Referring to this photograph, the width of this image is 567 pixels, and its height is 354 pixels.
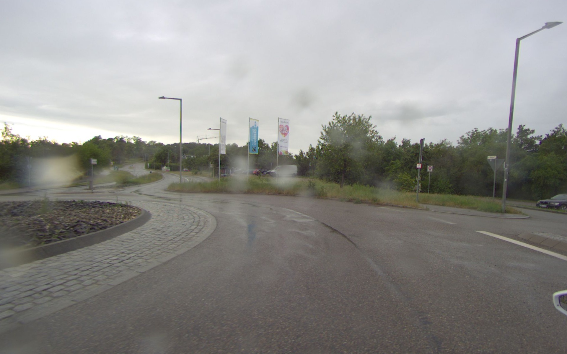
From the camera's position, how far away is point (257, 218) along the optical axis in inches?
350

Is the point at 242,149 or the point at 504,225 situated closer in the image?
the point at 504,225

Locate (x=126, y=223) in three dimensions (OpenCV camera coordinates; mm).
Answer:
(-4037, 1073, 7364)

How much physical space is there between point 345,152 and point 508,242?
886 inches

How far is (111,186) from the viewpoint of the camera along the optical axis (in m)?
27.2

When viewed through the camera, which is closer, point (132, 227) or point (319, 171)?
point (132, 227)

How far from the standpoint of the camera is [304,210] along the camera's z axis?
10935mm

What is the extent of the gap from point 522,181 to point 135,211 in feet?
146

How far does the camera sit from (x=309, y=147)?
207ft

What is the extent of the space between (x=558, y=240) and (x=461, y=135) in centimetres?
6031

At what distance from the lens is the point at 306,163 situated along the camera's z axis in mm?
65891

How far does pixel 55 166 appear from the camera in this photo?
42251 millimetres

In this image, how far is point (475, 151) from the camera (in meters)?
39.4

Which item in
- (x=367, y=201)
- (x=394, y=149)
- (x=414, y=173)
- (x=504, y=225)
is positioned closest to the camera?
(x=504, y=225)

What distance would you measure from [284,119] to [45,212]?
92.5 feet

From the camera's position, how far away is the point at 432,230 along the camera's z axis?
7512 mm

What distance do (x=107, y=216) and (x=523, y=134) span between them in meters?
67.3

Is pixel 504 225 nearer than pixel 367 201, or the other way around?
pixel 504 225

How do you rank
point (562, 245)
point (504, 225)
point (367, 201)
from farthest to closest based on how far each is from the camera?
point (367, 201), point (504, 225), point (562, 245)

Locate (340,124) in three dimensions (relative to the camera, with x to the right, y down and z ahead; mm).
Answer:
(4971, -4809, 26325)

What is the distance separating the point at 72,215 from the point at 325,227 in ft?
21.5

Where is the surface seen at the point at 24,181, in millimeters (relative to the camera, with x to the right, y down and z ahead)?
(-31491, 278, 35034)

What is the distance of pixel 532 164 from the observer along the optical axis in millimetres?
34927
